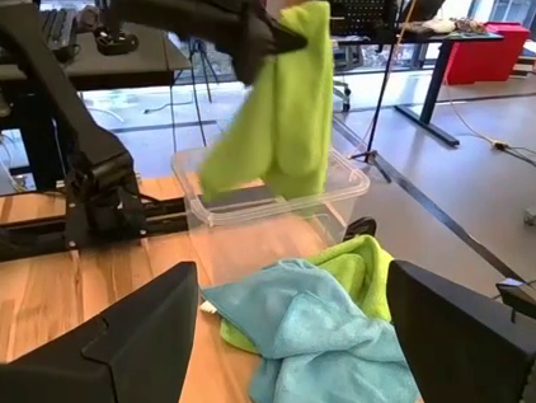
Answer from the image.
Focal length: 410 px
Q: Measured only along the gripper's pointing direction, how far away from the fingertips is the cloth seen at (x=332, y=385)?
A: 0.268 m along the approach axis.
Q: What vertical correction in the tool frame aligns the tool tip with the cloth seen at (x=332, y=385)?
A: Shift 0.297 m down to line up.
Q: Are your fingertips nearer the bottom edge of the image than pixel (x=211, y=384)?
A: No.
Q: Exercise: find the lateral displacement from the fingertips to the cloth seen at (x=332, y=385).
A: My estimate is 0.071 m to the right.
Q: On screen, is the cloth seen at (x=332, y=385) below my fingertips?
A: Yes.
